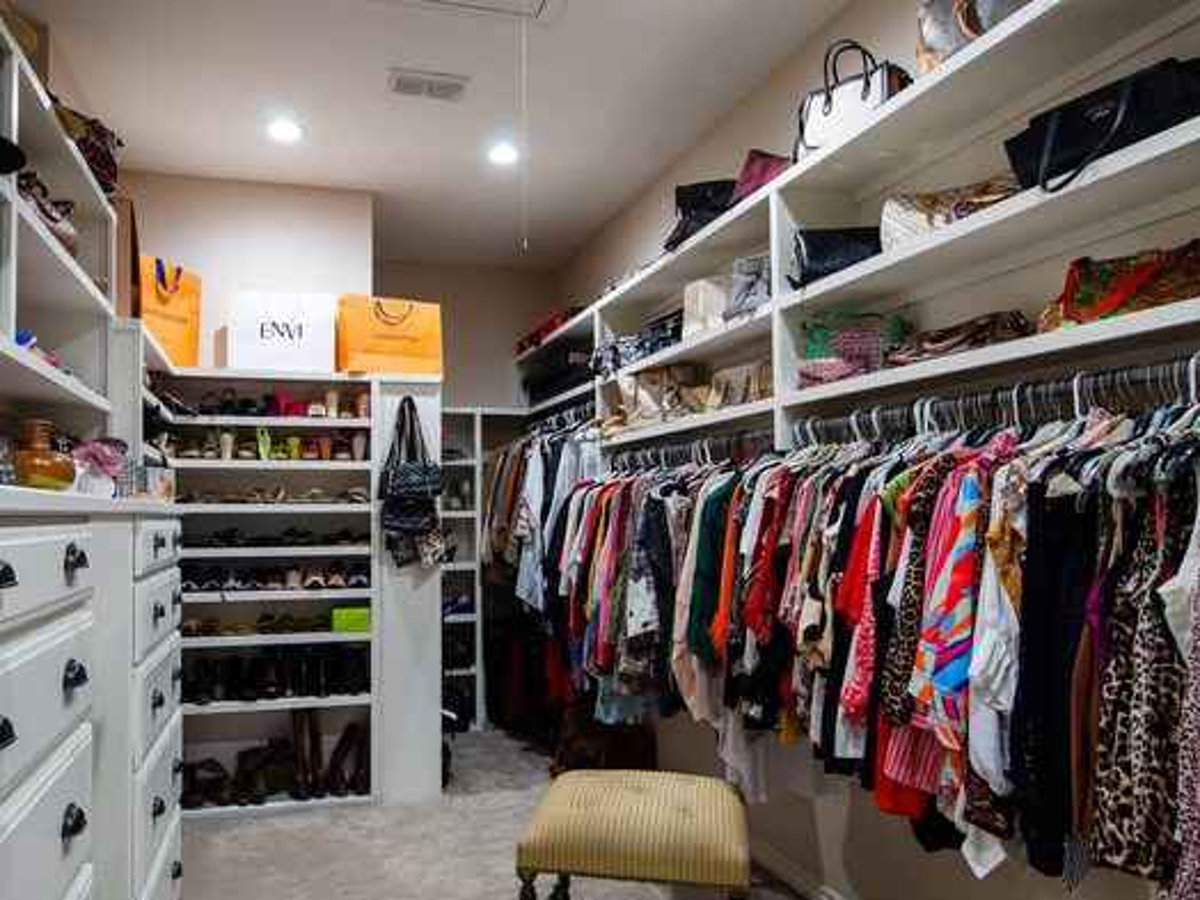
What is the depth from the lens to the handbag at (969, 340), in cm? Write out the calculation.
Opposite edges: (883, 357), (1033, 322)
Real size parallel to the image plane: about 32.8 cm
Size in pixels = sqrt((1033 - 883)^2 + (357 - 322)^2) = 154 px
Focal length: about 770 px
Distance from the camera = focal length * real size / size in pixels = 770 * 32.8 / 154 = 164.0 cm
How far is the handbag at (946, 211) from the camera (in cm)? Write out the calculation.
Opposite edges: (879, 229), (1014, 178)
Real size parallel to the image plane: about 31.9 cm
Size in pixels = sqrt((1014 - 879)^2 + (229 - 178)^2) = 144 px
Distance from the camera = focal length * real size / size in pixels = 770 * 31.9 / 144 = 170.6 cm
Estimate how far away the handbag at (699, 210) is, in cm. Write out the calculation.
Opposite edges: (664, 241), (735, 188)
Real size parallel to the image plane: about 29.2 cm
Size in pixels = sqrt((735 - 664)^2 + (241 - 188)^2) = 89 px
Distance from the camera = focal length * real size / size in pixels = 770 * 29.2 / 89 = 252.6 cm
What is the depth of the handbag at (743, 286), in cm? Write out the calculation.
Opposite edges: (767, 253), (726, 320)
Real size parallel to the image plane: about 23.6 cm
Size in pixels = sqrt((767 - 726)^2 + (320 - 253)^2) = 79 px
Distance from the camera = focal length * real size / size in pixels = 770 * 23.6 / 79 = 230.0 cm
